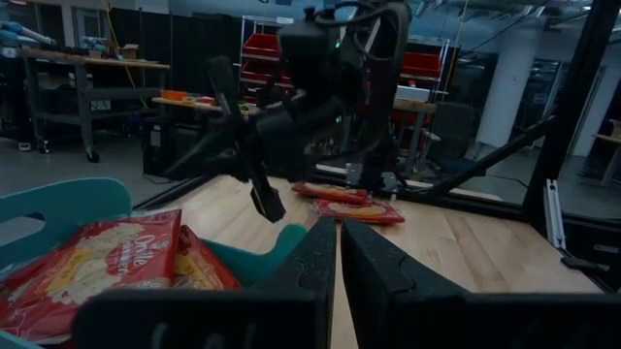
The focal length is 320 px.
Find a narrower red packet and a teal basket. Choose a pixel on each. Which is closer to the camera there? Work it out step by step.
Narrower red packet: at (372, 212), depth ~ 61.0 cm
Teal basket: at (81, 202), depth ~ 32.6 cm
Depths: 32.6 < 61.0
Closer: teal basket
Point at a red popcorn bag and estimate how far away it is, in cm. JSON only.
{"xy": [117, 255], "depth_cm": 26.8}
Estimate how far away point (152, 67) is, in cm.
349.2
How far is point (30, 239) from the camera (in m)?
0.301
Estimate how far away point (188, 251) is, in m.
0.291
